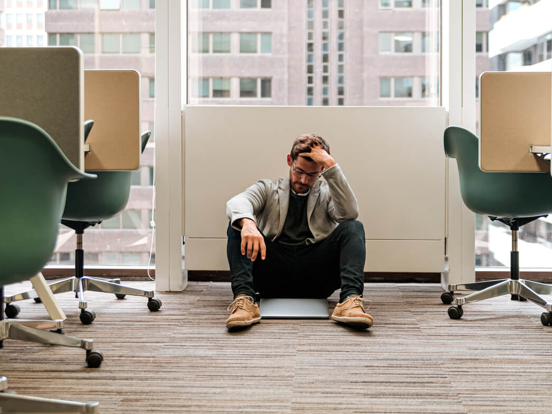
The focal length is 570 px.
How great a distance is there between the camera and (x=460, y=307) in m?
2.43

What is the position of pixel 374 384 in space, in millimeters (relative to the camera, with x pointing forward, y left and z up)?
(1715, -296, -525)

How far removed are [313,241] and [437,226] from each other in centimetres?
80

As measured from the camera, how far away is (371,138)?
2.95 metres

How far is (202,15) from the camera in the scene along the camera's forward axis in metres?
3.17

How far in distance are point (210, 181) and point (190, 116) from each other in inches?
14.1

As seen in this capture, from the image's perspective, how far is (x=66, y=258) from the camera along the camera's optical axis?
129 inches

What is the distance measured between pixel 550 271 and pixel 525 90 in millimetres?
1182

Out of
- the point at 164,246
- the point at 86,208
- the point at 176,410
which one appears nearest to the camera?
the point at 176,410

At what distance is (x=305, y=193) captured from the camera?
104 inches

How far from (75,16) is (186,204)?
1.26m

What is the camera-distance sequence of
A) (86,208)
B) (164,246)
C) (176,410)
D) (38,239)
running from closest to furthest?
1. (38,239)
2. (176,410)
3. (86,208)
4. (164,246)

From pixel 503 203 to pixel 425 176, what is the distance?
0.56 m

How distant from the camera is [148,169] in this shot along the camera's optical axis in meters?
3.21

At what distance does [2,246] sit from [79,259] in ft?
5.28

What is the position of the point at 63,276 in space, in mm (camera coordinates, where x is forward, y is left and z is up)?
(3269, 1178, -378)

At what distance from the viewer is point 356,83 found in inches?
124

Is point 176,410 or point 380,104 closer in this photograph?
point 176,410

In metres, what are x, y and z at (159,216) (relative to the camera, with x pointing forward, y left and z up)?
(3.03, 0.61, -0.04)

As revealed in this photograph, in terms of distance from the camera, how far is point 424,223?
2969 millimetres

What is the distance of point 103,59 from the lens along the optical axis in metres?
3.19

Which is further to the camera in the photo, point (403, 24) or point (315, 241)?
point (403, 24)

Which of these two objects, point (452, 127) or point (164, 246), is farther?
point (164, 246)
